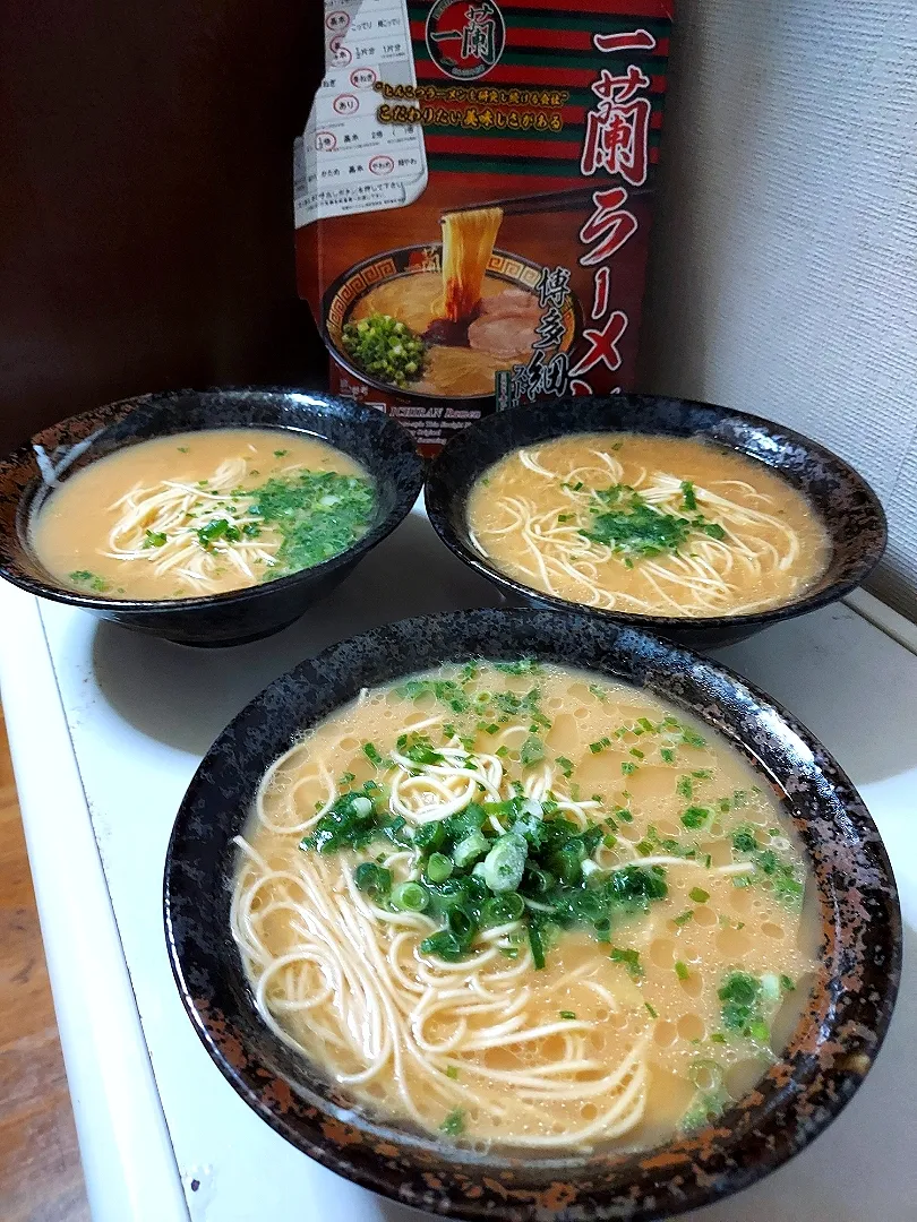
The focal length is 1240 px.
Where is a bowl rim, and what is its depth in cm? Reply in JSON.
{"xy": [636, 617], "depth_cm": 49.0}
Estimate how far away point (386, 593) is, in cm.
59.9
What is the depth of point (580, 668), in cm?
49.6
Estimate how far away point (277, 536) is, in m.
0.588
